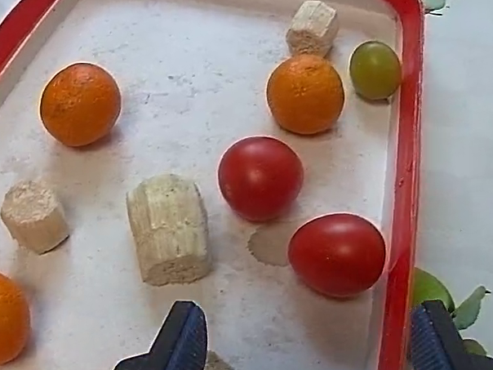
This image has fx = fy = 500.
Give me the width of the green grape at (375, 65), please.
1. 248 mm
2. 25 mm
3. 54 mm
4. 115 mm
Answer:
2.
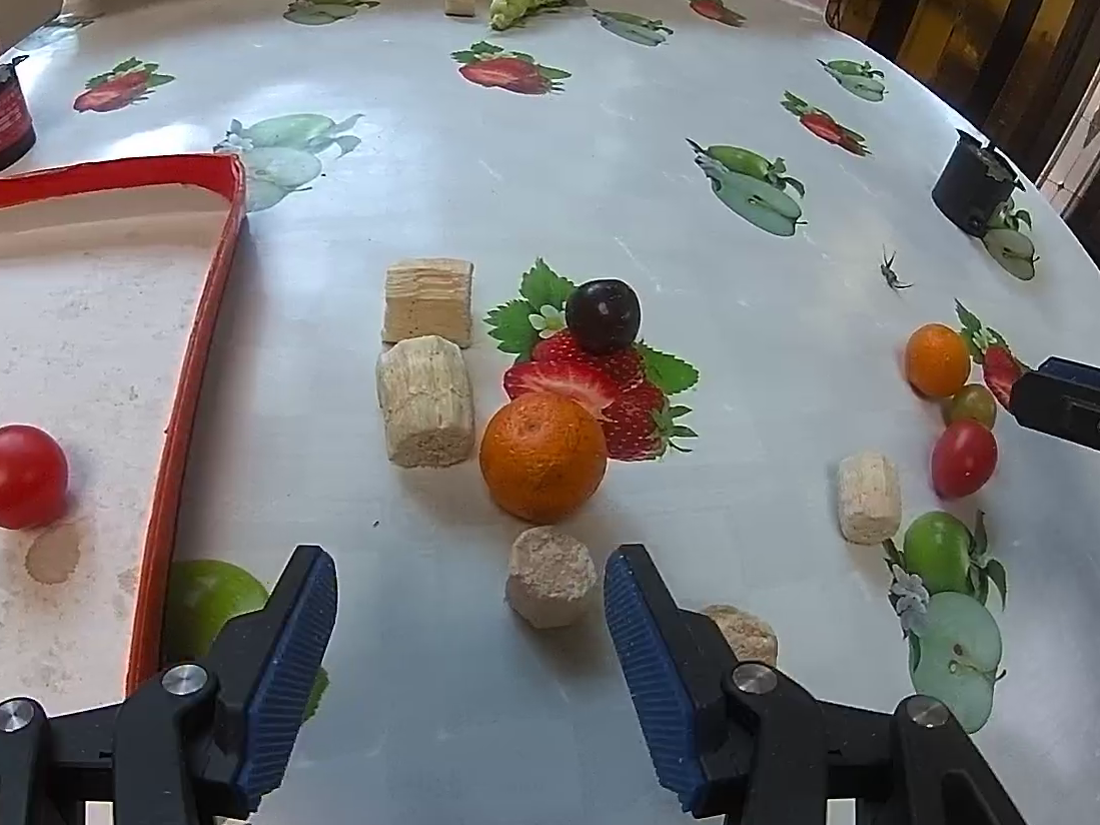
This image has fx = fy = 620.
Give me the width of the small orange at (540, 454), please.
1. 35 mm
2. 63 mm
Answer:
1.
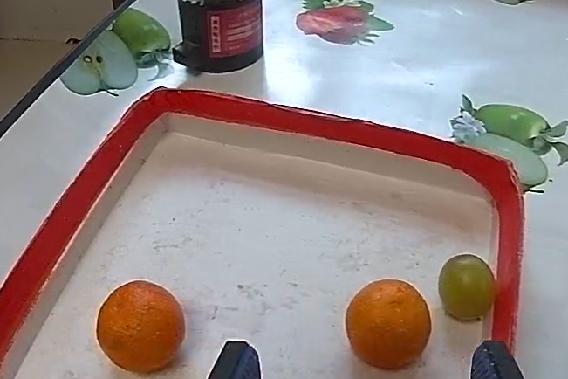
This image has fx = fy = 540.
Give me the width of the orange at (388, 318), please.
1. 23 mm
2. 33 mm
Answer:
2.
